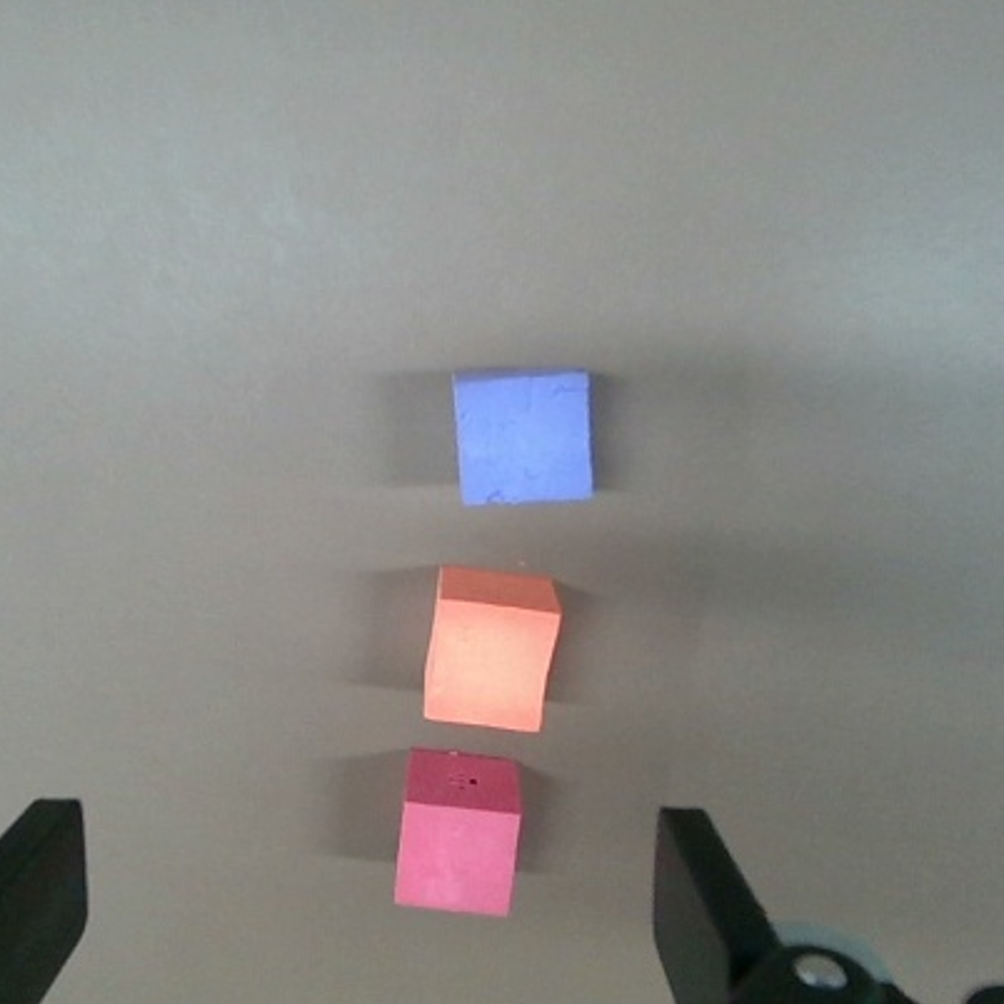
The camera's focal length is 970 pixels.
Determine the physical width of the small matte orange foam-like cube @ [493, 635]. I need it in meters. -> 0.060
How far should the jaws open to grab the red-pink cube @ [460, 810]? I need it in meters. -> 0.059
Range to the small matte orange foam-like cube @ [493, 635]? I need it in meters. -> 0.472
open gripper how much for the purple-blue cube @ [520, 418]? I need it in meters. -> 0.060
